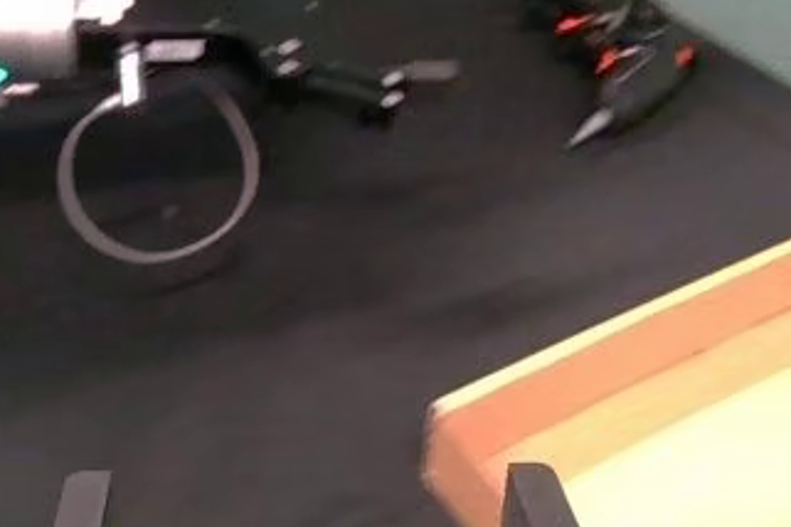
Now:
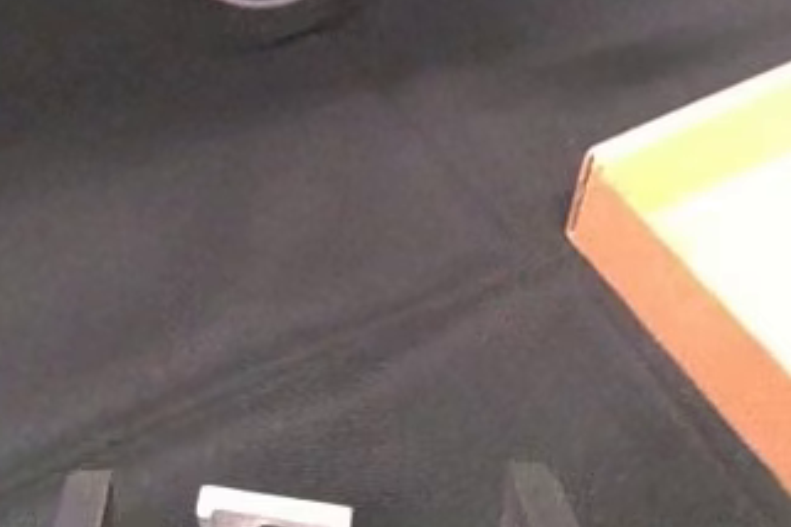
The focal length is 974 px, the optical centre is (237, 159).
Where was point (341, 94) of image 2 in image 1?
[229, 338]
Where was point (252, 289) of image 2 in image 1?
out of view
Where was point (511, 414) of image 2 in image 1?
out of view
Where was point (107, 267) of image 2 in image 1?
[4, 507]
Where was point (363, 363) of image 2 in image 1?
out of view
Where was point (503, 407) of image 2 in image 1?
out of view
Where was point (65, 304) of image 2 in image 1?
out of view
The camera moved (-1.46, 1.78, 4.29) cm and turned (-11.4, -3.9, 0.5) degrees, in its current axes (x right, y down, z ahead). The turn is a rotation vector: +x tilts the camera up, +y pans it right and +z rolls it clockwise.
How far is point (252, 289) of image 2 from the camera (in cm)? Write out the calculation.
Same point in image 1: out of view, so can't triangulate
Estimated depth ≈ 30.9 cm
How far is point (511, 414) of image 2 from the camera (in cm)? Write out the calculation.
Same point in image 1: out of view, so can't triangulate
Estimated depth ≈ 27.6 cm
